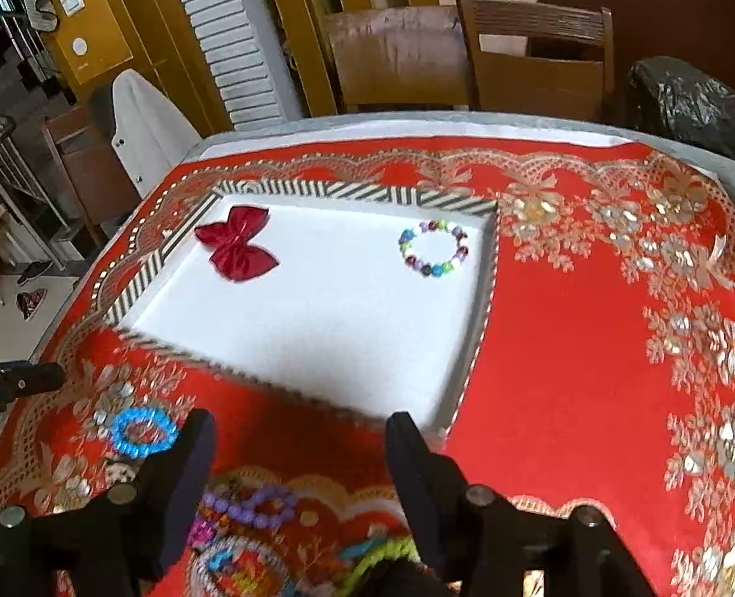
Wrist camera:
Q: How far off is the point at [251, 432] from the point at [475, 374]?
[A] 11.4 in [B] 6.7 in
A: [B]
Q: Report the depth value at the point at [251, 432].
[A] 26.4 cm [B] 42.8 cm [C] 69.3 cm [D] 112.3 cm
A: [A]
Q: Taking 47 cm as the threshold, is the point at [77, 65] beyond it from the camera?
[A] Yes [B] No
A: [A]
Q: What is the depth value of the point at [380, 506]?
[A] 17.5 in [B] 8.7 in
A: [B]
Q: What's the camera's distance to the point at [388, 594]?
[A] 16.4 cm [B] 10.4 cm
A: [A]
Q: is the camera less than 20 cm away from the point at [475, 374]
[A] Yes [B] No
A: [B]
